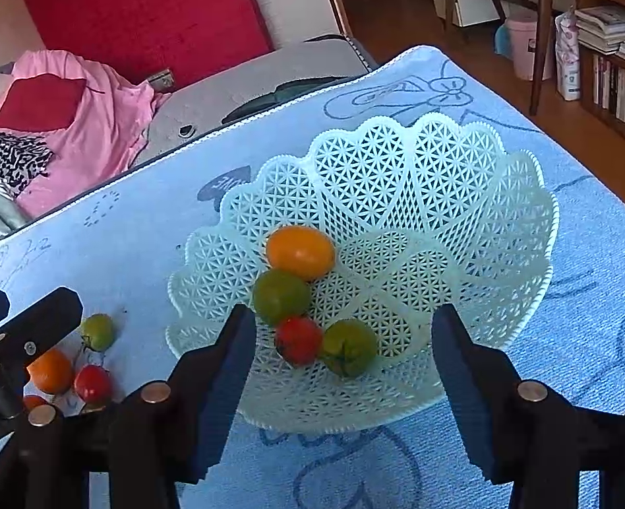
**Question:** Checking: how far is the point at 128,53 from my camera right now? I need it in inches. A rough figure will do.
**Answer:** 102 inches or so.

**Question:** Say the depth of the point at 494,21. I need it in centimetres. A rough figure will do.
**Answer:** I'd estimate 225 centimetres.

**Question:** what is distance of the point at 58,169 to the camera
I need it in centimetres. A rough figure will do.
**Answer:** It's 117 centimetres away.

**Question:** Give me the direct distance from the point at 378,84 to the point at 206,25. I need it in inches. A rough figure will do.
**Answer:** It's about 105 inches.

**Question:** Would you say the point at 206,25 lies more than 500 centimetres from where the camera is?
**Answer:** No

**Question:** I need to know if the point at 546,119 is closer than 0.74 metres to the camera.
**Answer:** No

